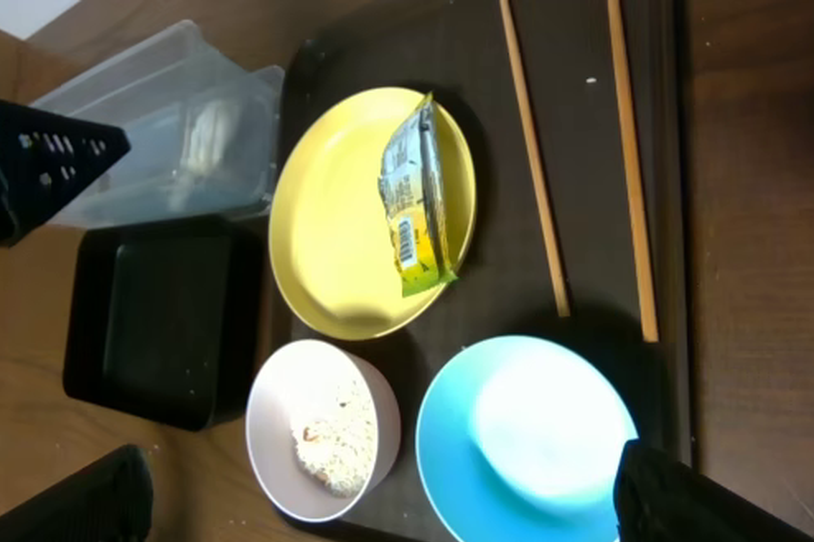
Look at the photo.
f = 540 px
[request] sideways move needed to align with the rice located at (335, 420)?
[reply] Left 28 mm.
[request] my fingertips and the yellow plate located at (332, 244): how far apart?
[reply] 337 mm.
[request] Measure how far the black tray located at (427, 46) sits above or below the gripper's centerline in the wrist view.
[reply] Up 74 mm.
[request] In order to align with the black tray located at (427, 46), should the arm translate left or right?
[reply] Right.
